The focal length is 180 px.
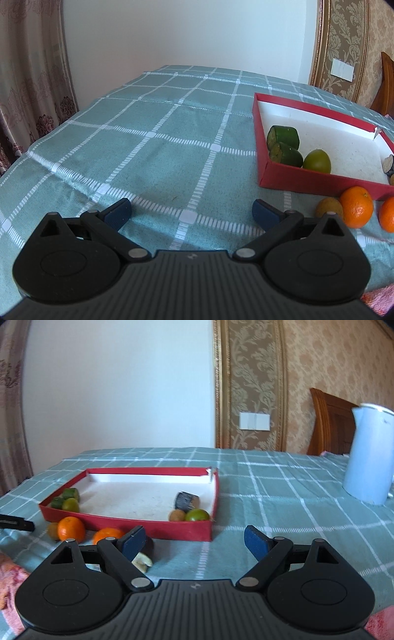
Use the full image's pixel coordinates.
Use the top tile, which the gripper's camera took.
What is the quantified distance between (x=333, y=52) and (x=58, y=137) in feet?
3.506

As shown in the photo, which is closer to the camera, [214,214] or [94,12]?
[214,214]

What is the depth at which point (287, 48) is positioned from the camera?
683 millimetres

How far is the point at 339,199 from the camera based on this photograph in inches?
5.38

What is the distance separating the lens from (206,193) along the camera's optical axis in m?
0.170

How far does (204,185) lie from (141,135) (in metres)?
0.121

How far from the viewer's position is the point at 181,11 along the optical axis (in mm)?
614

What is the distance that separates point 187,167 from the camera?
198mm

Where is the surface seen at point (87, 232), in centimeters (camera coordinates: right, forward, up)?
(-5.7, 8.2, -4.2)

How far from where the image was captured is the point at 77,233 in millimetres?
82

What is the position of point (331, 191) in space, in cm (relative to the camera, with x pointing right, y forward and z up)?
(14.5, 14.8, -3.7)

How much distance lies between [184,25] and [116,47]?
1.086 feet

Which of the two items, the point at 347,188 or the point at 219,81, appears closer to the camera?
the point at 347,188

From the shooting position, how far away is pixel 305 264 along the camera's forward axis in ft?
0.155

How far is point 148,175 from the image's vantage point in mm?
187

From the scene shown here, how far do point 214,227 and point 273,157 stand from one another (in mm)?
99

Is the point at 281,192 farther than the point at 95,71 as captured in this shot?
No
